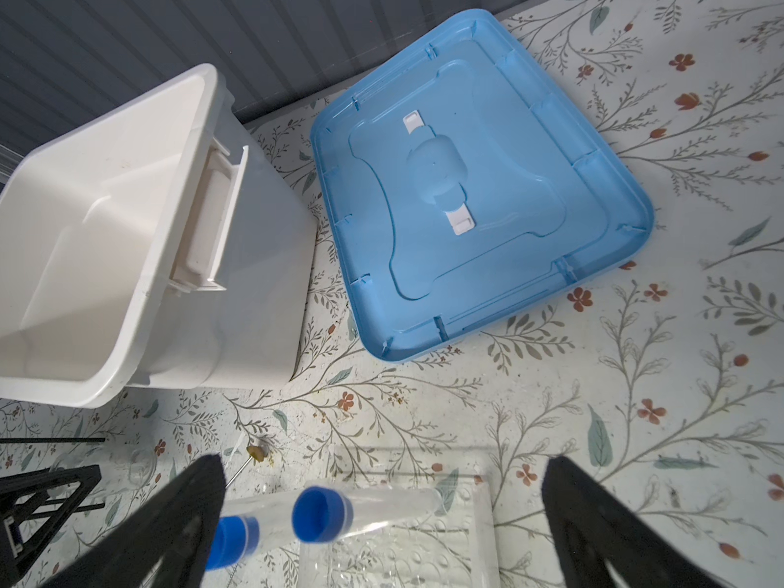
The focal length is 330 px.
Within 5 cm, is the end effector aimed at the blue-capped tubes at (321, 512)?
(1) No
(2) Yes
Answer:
2
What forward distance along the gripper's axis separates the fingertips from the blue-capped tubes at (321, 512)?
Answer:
0.7 cm.
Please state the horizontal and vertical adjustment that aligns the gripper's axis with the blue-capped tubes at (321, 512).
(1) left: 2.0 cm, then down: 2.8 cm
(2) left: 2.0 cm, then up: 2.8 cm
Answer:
1
